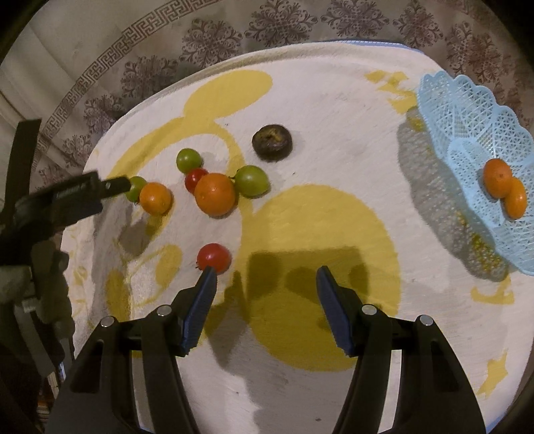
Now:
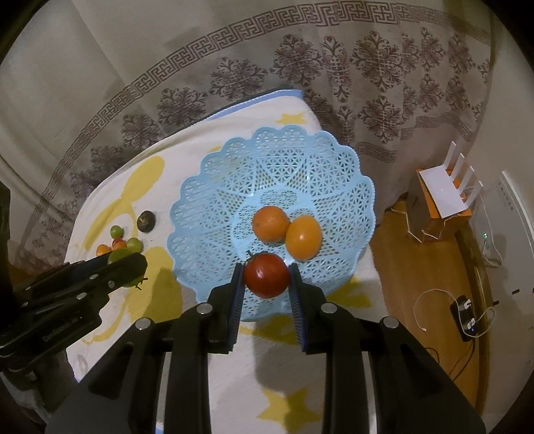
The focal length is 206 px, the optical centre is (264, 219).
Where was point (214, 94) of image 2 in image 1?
[325, 23]
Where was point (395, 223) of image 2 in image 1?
hidden
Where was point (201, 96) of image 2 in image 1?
[310, 19]
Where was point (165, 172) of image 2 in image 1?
[280, 83]
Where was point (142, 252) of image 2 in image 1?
[269, 194]
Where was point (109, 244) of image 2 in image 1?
[164, 184]
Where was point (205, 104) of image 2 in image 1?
[312, 30]
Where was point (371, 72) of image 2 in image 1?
[476, 63]
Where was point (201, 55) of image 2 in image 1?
out of view
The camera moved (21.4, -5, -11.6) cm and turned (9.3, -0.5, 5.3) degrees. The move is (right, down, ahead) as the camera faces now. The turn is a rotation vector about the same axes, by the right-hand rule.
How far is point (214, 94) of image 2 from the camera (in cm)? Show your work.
Match in image 1: (325, 23)
Lens distortion: too large to triangulate
Estimated depth ≈ 43.2 cm
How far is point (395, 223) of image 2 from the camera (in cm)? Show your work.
Match in image 1: hidden, so can't triangulate
Estimated depth ≈ 83.5 cm
